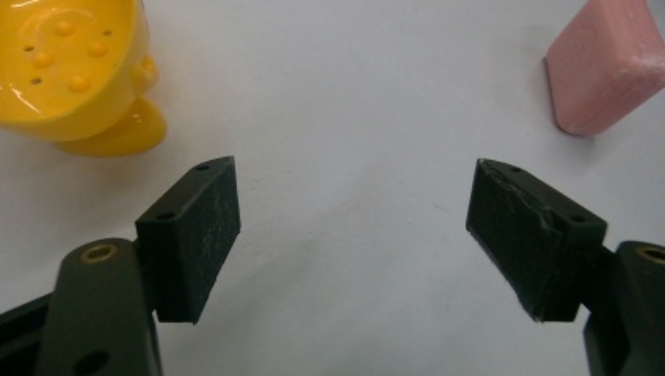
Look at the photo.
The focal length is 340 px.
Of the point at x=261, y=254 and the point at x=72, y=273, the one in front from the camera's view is the point at x=72, y=273.
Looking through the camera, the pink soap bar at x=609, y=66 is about 17.8 centimetres away.
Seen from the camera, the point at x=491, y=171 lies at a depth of 9.7 centimetres.
